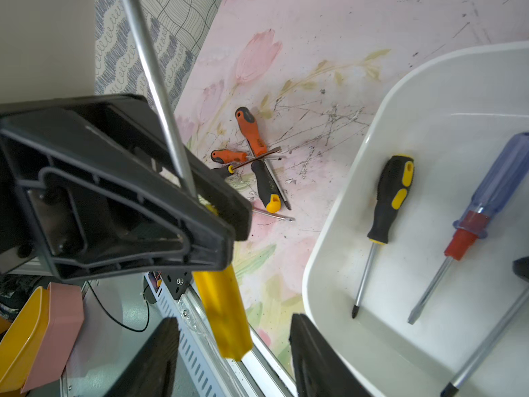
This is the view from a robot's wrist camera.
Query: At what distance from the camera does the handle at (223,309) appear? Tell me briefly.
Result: 93 mm.
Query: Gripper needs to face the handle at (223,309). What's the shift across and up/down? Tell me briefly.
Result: Adjust 4 mm left and 8 mm up.
